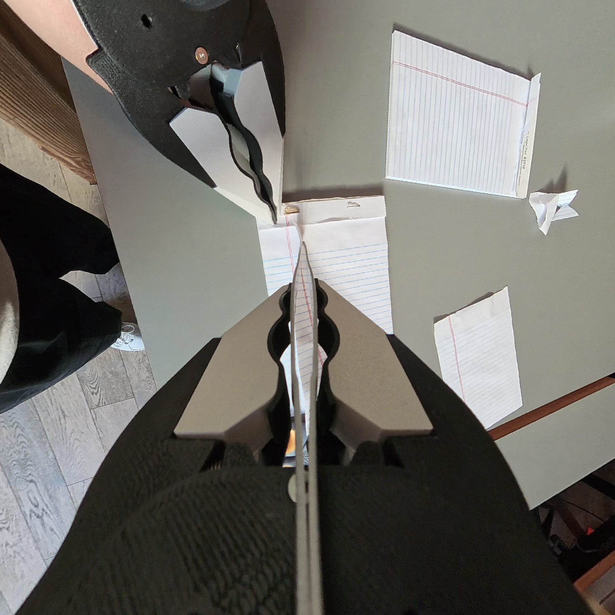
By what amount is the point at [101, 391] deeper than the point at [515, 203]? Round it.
77cm.

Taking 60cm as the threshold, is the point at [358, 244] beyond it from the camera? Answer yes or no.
No.

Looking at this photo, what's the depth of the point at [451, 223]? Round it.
29cm.

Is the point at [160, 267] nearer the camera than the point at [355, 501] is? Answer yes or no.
No.

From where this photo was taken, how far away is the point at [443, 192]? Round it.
28cm.

